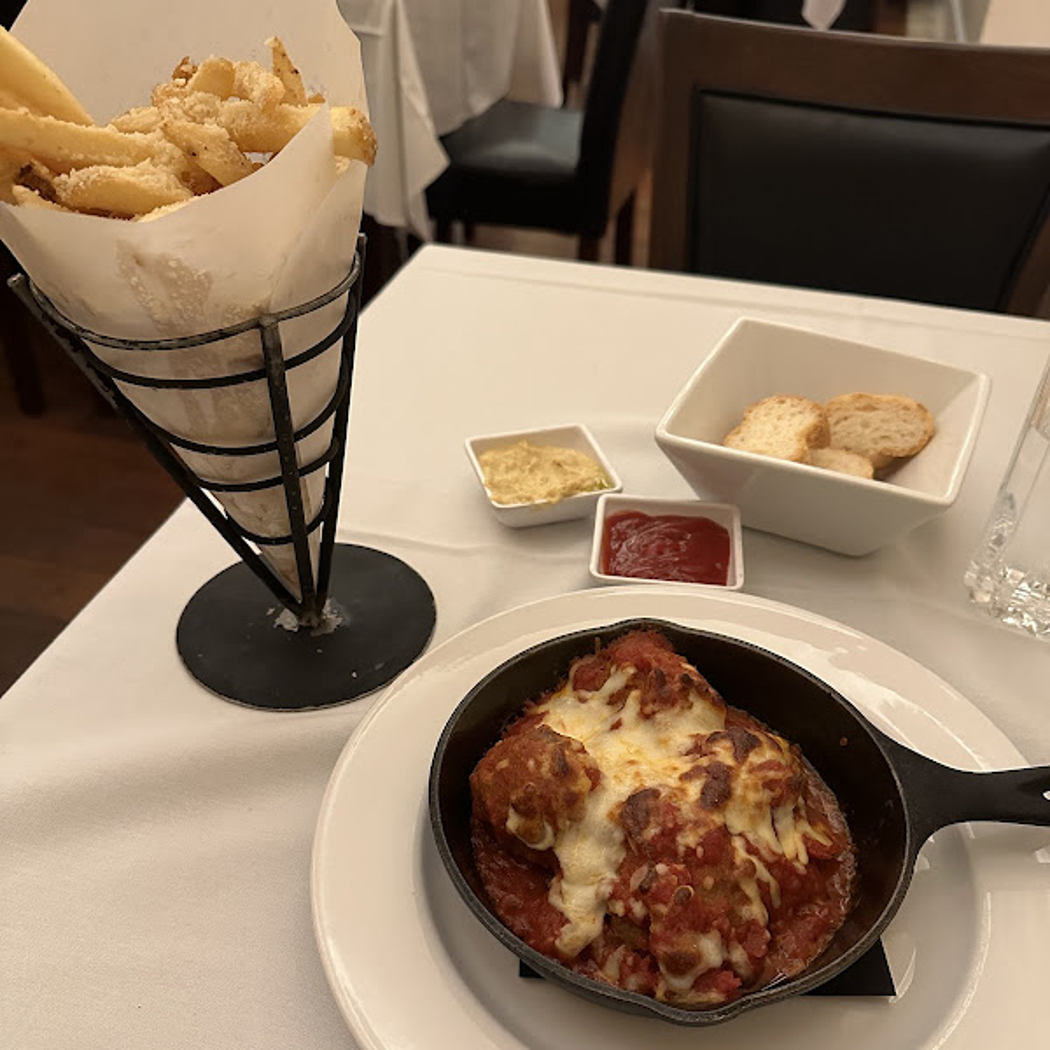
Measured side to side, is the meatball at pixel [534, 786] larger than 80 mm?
nope

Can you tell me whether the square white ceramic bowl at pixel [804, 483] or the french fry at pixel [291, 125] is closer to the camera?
the french fry

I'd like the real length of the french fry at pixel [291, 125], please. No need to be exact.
approx. 59 mm

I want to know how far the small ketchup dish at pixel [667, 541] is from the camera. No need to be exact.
approx. 721 mm

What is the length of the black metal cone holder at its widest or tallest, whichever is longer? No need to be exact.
approx. 234 mm

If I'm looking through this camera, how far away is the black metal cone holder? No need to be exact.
approx. 703 mm

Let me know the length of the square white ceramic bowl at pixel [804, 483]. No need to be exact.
approx. 145 mm

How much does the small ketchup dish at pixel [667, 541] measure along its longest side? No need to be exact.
approx. 69 mm

